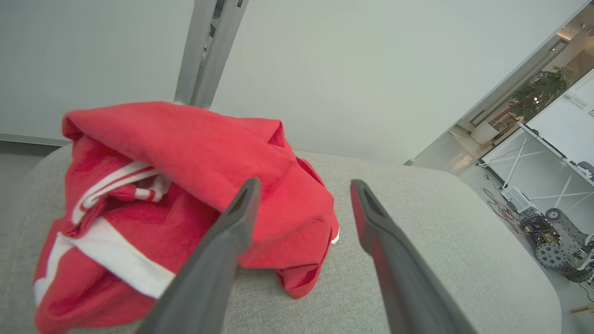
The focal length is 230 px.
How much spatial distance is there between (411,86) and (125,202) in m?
0.802

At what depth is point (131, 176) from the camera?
142 mm

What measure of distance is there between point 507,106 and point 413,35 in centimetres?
466.0

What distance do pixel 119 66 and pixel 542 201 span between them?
12.858 ft

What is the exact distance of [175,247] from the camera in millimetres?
130

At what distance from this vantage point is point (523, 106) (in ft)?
11.235

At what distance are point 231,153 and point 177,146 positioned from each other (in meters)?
0.033

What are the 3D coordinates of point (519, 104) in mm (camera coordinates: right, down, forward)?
(3608, -1016, 3510)

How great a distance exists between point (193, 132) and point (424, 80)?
2.581 feet

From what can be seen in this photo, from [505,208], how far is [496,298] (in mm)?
2882

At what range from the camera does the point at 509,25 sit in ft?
2.140

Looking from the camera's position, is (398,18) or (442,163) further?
(442,163)

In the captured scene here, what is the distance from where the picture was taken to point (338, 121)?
2.411 ft

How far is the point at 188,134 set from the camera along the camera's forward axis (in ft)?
0.478

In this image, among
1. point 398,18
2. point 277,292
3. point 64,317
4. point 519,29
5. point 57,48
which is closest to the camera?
point 64,317

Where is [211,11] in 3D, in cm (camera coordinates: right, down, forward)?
(-15.5, -28.5, 40.9)

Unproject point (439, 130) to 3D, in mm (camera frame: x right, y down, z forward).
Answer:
(624, -160, 981)

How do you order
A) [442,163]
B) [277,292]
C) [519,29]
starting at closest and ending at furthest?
[277,292]
[519,29]
[442,163]

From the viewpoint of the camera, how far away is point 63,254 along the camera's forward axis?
0.119 metres

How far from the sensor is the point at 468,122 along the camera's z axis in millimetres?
4215

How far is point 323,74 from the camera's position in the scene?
58.3 centimetres

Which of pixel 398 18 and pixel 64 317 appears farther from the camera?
pixel 398 18

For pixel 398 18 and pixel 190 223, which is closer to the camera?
pixel 190 223
